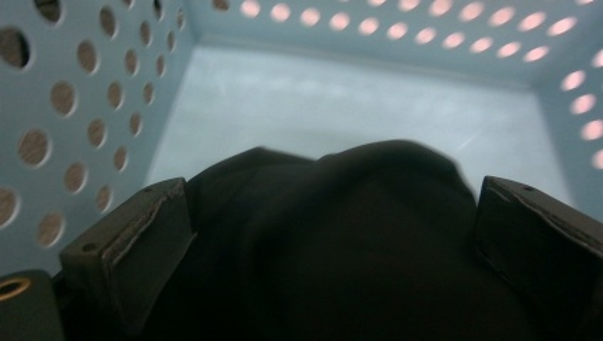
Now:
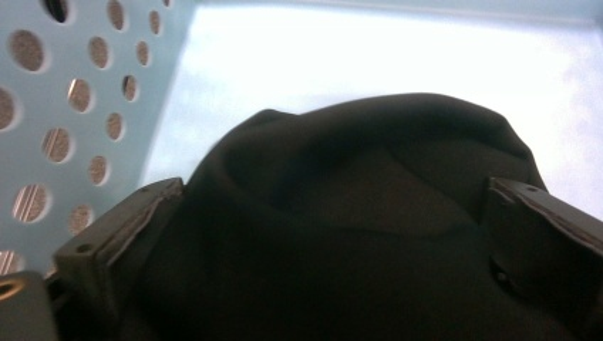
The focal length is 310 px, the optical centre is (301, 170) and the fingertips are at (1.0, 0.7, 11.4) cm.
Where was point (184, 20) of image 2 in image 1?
[184, 61]
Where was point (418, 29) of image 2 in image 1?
[390, 81]
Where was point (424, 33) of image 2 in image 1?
[395, 85]
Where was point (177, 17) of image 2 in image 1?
[178, 60]
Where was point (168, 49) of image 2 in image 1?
[169, 86]
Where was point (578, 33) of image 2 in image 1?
[517, 94]
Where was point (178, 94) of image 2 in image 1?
[175, 125]
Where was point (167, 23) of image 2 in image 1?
[169, 65]
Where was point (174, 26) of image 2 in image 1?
[175, 67]
